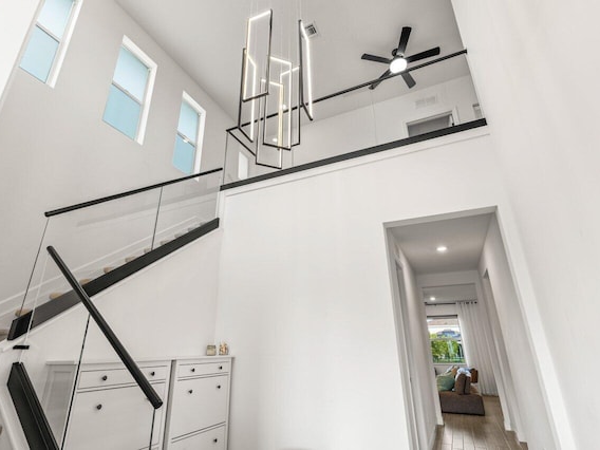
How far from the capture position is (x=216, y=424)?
3.20 metres

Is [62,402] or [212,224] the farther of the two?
[212,224]

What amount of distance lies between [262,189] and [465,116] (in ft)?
15.7

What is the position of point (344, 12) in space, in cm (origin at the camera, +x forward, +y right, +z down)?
(532, 75, -357)

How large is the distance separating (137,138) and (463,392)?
27.9ft

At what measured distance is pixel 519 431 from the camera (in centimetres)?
495

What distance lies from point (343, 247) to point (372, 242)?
32 centimetres

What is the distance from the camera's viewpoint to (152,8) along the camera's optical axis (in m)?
5.13

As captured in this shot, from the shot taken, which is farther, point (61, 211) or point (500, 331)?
point (500, 331)

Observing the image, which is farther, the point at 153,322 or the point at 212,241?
the point at 212,241

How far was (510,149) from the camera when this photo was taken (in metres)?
2.65

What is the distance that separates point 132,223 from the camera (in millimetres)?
3827

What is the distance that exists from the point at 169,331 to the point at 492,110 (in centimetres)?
393

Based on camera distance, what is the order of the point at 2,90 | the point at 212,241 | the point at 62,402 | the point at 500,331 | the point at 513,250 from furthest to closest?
the point at 500,331
the point at 212,241
the point at 513,250
the point at 62,402
the point at 2,90

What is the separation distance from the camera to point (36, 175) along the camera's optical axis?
364 centimetres

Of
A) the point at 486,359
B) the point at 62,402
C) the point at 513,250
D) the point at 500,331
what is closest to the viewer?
the point at 62,402

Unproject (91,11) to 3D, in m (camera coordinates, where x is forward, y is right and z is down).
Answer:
(4.57, -3.08, -3.15)

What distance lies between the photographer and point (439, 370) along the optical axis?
1148 centimetres

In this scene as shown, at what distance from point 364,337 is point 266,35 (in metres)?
5.33

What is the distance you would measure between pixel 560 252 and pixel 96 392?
10.1ft

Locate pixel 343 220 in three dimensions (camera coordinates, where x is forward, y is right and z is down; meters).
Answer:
(3.66, 0.50, -0.06)

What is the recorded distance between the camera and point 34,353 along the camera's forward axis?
2.12 metres

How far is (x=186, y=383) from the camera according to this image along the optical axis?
2896 millimetres
